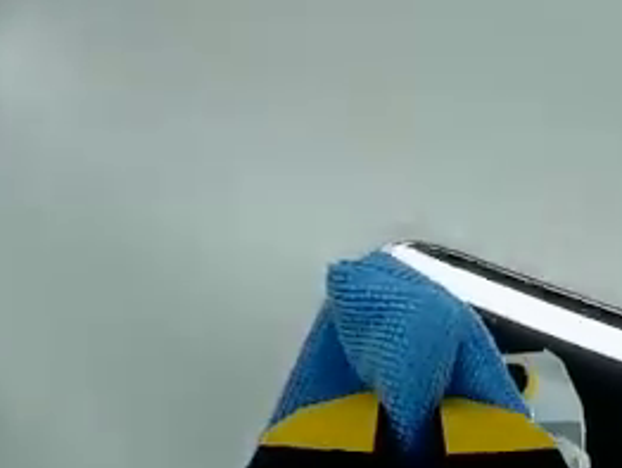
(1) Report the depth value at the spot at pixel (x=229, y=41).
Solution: 21.4cm
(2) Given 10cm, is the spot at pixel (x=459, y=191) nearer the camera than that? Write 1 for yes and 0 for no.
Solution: 0
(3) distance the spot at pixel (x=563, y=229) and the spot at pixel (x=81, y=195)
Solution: 20.1cm
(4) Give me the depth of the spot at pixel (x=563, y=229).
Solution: 13.8cm
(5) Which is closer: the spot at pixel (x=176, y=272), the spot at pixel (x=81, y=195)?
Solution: the spot at pixel (x=176, y=272)
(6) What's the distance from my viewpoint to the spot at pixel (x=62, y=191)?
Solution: 22.3cm
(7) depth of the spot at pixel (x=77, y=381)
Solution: 18.7cm
